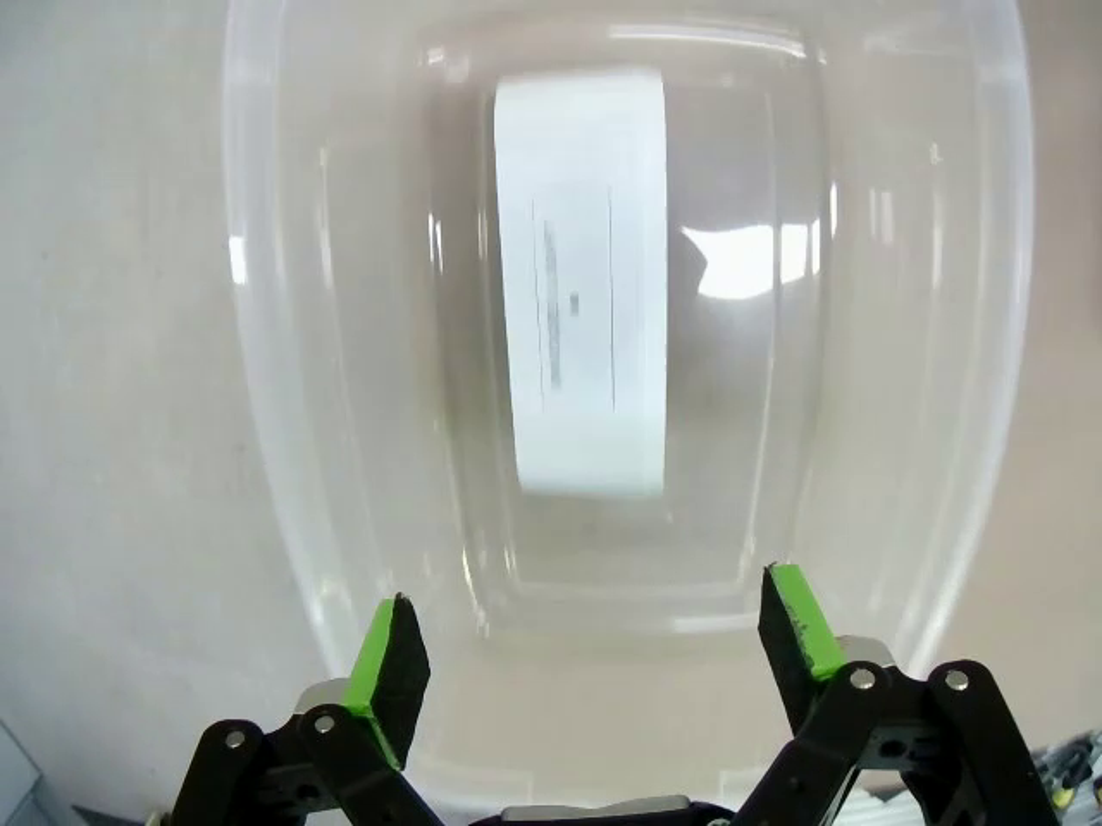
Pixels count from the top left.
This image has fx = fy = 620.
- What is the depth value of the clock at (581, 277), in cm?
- It's roughly 17.5 centimetres from the lens.
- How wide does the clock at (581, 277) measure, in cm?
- I'd say 4.7 centimetres.
